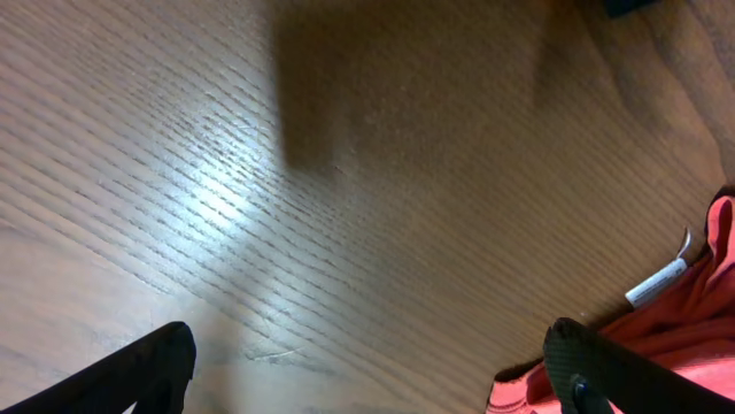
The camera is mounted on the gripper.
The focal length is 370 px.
Query: Euclidean distance, fingertips → the white label at (x=647, y=291)? Report lengths in cm. Reply in plain English.
Result: 17.3 cm in a straight line.
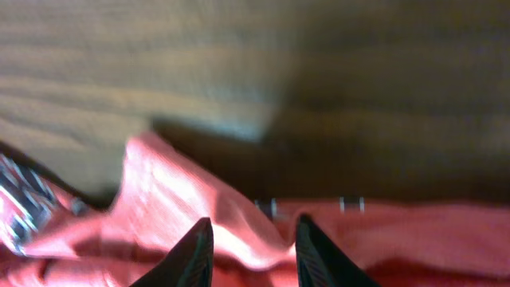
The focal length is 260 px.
Query: Euclidean distance, fingertips → the cloth at (x=425, y=244)? Report lengths in cm. Reply in plain English.
Result: 7.5 cm in a straight line.
